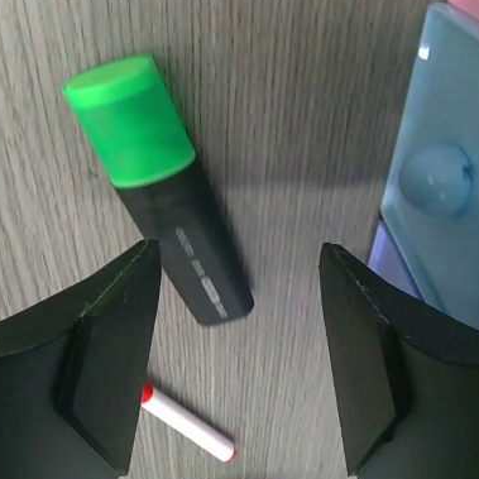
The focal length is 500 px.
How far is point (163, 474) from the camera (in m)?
0.272
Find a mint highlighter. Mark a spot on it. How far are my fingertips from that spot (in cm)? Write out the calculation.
Where the fingertips would meet: at (237, 254), depth ≈ 14.9 cm
Mint highlighter: at (120, 100), depth ≈ 13.0 cm
Ahead = object depth - fingertip depth = 13.0 - 14.9 = -1.9 cm
Right of the fingertips ≈ -3.1 cm
Down from the fingertips ≈ -4.3 cm
Total distance = sqrt(ahead^2 + right^2 + down^2) = sqrt((-1.9)^2 + (-3.1)^2 + (-4.3)^2) = 5.6 cm
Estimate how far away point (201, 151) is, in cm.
15.8
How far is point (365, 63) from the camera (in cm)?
14.7
